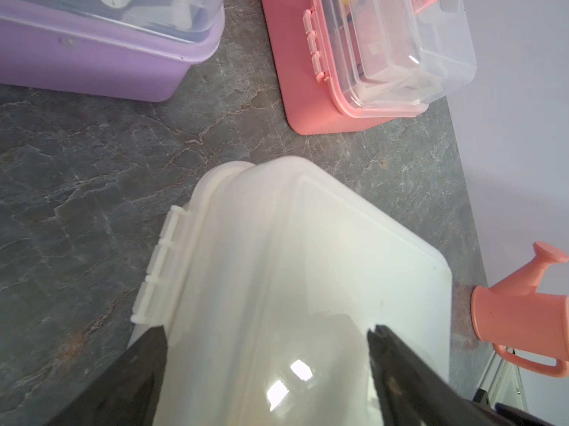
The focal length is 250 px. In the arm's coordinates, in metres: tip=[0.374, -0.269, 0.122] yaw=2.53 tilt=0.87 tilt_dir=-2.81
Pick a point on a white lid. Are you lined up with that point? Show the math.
White lid: at (174, 9)
Spot straight below the gripper: (177, 300)
Gap right in the image ≈ -0.037 m
Gap up in the image ≈ 0.136 m
Image right, in the arm's axes = (cos(yaw), sin(yaw)) = (cos(2.53), sin(2.53)) = (-0.819, 0.574)
Image up, in the arm's axes = (-sin(yaw), cos(yaw)) = (-0.574, -0.819)
Move = gap right × image right + gap up × image up = -0.037 × (-0.819, 0.574) + 0.136 × (-0.574, -0.819) = (-0.048, -0.133) m
Goal = tip + move = (0.374, -0.269) + (-0.048, -0.133) = (0.326, -0.402) m
Length of the move = √((-0.048)² + (-0.133)²) = 0.141 m
Lined up (within 0.02 m)? 0.141 ≥ 0.02, so no
